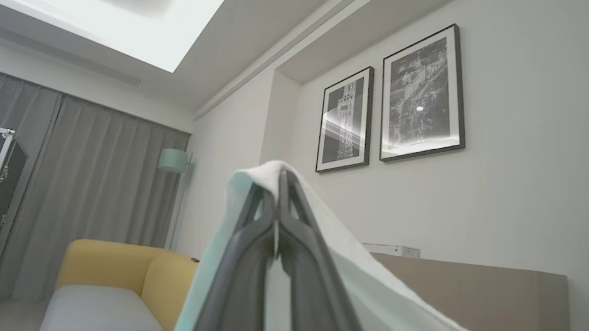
<question>whats closer to the camera pixel (398, 31) or pixel (2, 202)</question>
<answer>Pixel (398, 31).</answer>
<question>whats closer to the camera pixel (415, 108) or pixel (42, 281)</question>
<answer>Pixel (415, 108).</answer>
<question>whats closer to the camera pixel (5, 84) or pixel (329, 292)</question>
<answer>Pixel (329, 292).</answer>
<question>Estimate the distance between the camera and pixel (429, 37). [m] Round it.</question>
<answer>Roughly 1.6 m.</answer>
<question>Estimate the true distance between pixel (398, 31) and pixel (429, 37). [m] Round it.</question>
<answer>Roughly 0.3 m.</answer>
